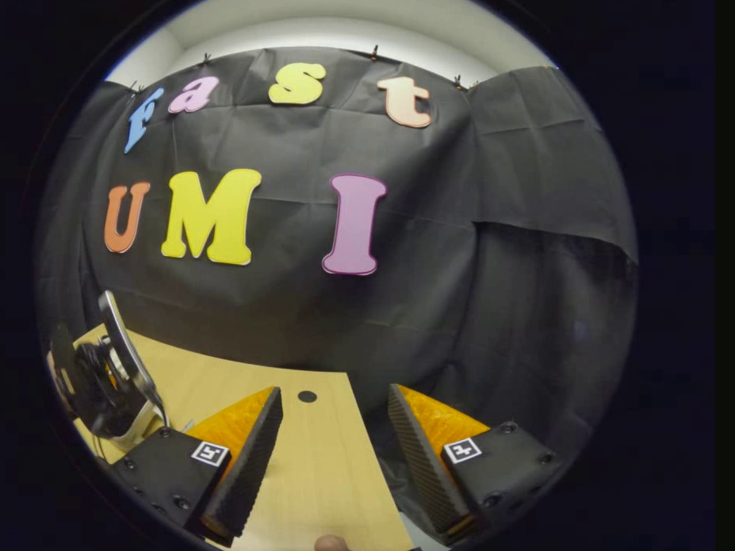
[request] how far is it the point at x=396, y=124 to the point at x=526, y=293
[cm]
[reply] That's roughly 75.4 cm.
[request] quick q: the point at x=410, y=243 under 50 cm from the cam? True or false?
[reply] False.
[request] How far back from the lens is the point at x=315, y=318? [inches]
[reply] About 29.5 in from the camera.
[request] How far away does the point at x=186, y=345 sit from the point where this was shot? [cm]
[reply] It's 67.6 cm away.
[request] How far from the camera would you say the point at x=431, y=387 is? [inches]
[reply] It's about 37.6 in away.
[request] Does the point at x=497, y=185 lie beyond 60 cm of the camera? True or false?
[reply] True.
